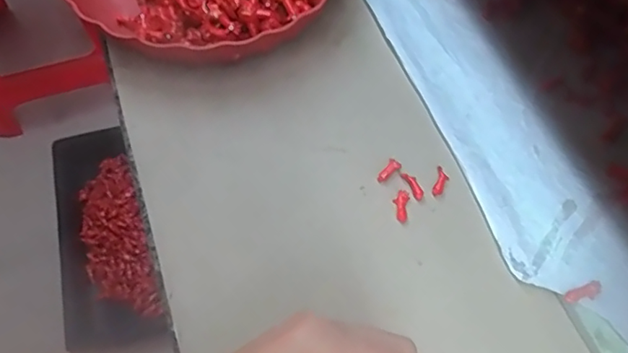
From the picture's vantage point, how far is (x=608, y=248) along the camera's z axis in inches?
13.86

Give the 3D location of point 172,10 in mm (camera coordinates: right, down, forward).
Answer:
(-109, -128, 420)

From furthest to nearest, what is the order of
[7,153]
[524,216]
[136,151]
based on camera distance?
[7,153] → [136,151] → [524,216]

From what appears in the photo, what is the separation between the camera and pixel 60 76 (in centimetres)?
117.9

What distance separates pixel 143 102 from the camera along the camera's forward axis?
42.4 centimetres

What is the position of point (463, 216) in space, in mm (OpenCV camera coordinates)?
(107, 29, 381)

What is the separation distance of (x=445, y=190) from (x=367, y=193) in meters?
0.057

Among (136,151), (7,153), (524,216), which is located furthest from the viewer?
(7,153)

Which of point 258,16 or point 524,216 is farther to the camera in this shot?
point 258,16

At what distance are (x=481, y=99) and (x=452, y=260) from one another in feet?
0.429

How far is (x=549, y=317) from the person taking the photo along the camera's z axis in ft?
1.141

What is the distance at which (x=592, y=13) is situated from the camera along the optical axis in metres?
0.433

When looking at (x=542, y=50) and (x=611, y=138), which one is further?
(x=542, y=50)

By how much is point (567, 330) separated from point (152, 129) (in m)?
0.326

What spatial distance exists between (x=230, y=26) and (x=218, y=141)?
9.1cm

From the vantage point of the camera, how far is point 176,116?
1.353ft

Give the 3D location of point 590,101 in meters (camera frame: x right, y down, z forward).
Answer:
(0.214, -0.058, 0.405)

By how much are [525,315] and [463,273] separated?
4.8 cm

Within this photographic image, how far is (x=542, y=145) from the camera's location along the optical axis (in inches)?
15.36

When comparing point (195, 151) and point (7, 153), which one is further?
point (7, 153)

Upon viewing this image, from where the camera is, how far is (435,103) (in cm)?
41.7

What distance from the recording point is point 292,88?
16.91 inches

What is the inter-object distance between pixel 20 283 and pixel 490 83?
125.3 centimetres
